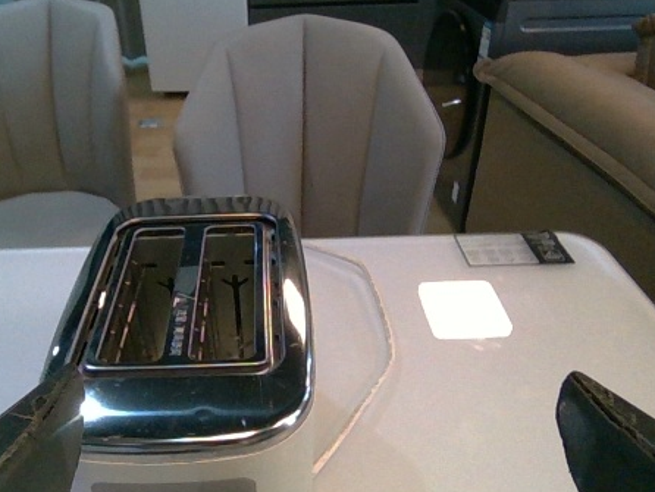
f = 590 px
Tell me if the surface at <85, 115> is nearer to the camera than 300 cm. yes
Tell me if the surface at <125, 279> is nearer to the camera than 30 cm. no
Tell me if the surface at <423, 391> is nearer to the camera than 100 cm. yes
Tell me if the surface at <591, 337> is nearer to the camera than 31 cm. no
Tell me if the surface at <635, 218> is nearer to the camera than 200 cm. yes
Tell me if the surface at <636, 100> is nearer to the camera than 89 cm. no
